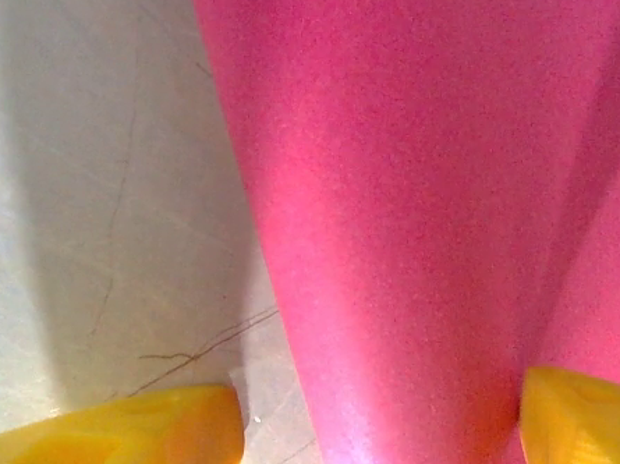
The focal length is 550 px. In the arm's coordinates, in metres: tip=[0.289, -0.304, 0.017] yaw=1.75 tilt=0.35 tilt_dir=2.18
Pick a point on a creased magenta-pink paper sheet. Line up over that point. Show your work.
Creased magenta-pink paper sheet: pixel (466, 48)
Going straight down, the gripper lands at: (368, 397)
Offset right in the image ≈ 0.015 m
Offset up in the image ≈ 0.057 m
Image right, in the arm's axes = (cos(yaw), sin(yaw)) = (cos(1.75), sin(1.75)) = (-0.178, 0.984)
Image up, in the arm's axes = (-sin(yaw), cos(yaw)) = (-0.984, -0.178)
Move = offset right × image right + offset up × image up = 0.015 × (-0.178, 0.984) + 0.057 × (-0.984, -0.178) = (-0.059, 0.005) m
Target = tip + move = (0.289, -0.304) + (-0.059, 0.005) = (0.230, -0.299) m
Length of the move = √((-0.059)² + 0.005²) = 0.059 m
Lined up before moving (within 0.02 m)? 0.059 ≥ 0.02, so no
